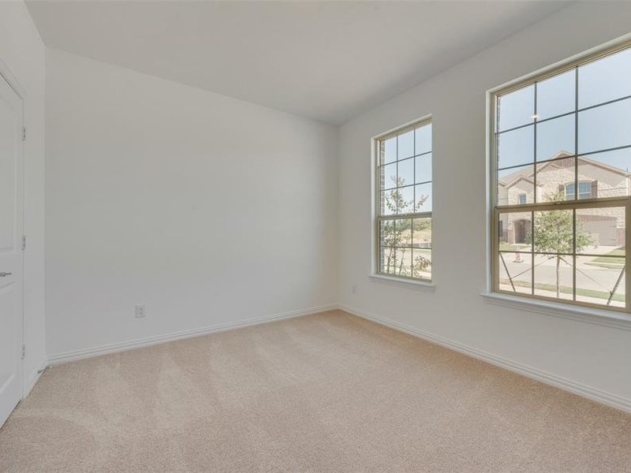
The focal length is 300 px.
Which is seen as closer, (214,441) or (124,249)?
(214,441)

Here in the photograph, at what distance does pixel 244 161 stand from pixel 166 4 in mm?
1701

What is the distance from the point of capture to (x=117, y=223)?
2.98m

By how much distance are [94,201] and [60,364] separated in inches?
58.0

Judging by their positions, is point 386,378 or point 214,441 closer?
point 214,441

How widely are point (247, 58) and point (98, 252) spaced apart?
231 cm

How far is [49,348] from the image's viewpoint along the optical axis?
2688 mm

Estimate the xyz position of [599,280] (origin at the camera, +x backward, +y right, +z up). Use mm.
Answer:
(-2054, 2036, -313)

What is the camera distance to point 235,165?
11.9 ft

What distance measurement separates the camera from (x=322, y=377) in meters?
2.42

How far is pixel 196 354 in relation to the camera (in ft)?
9.47

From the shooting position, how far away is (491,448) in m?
1.58

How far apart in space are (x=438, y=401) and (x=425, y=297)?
51.4 inches

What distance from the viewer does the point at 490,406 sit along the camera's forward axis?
6.46ft

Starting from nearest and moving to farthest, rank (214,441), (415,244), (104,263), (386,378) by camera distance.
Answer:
(214,441) → (386,378) → (104,263) → (415,244)

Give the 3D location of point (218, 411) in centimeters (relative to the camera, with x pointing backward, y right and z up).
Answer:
(-198, -63, -115)

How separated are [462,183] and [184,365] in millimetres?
3061

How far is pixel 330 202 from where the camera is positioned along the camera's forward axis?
14.7ft

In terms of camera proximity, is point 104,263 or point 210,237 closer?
point 104,263

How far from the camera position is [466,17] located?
7.39 feet

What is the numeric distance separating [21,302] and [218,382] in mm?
1492

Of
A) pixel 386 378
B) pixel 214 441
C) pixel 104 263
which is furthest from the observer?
pixel 104 263

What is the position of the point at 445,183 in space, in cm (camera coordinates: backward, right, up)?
(-300, 133, 55)
